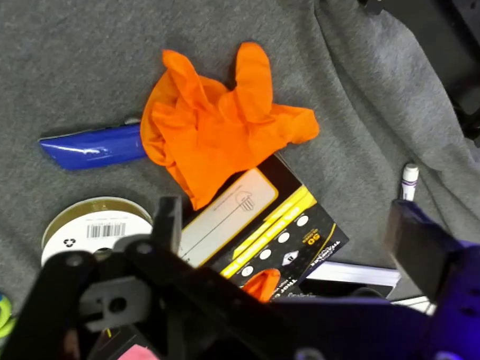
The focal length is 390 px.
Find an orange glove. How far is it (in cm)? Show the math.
Pixel: (214, 128)
Edge pixels: (146, 152), (270, 74)
Span in the image = sqrt((270 - 146)^2 + (152 - 74)^2) = 146 px
Physical span: about 11.6 cm
Depth = focal length * physical span / span in the image = 390 * 11.6 / 146 = 31.0 cm
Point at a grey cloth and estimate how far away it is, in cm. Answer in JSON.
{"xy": [18, 59], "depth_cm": 26.3}
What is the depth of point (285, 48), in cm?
32.6
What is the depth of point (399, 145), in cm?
42.9
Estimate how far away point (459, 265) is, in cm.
10.7
